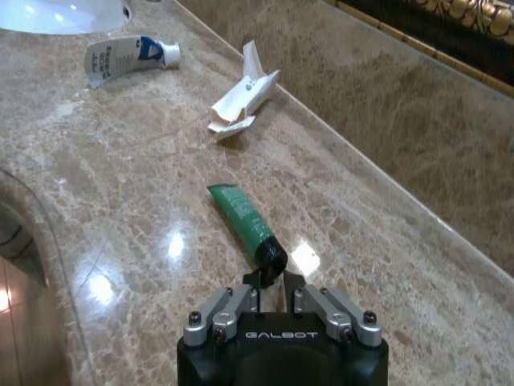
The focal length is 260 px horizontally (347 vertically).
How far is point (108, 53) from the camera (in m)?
0.361
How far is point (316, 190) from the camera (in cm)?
32.1
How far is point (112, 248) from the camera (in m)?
0.218
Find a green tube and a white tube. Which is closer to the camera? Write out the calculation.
Green tube: at (241, 215), depth: about 24.3 cm
White tube: at (125, 56), depth: about 38.6 cm
Compare the depths: 24.3 < 38.6
Closer: green tube
